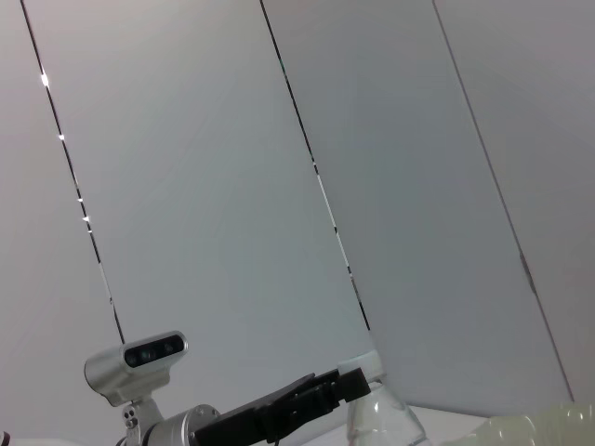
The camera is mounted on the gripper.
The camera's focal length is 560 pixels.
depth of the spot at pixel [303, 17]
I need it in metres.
Approximately 0.954 m.

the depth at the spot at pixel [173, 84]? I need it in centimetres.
Approximately 97.1 cm.

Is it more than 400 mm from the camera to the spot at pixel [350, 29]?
Yes.

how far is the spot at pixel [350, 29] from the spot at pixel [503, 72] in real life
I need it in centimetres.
Approximately 29.6 cm.

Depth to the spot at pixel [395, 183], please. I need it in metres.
Approximately 0.845 m.

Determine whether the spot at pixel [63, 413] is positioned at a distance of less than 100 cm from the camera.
Yes.

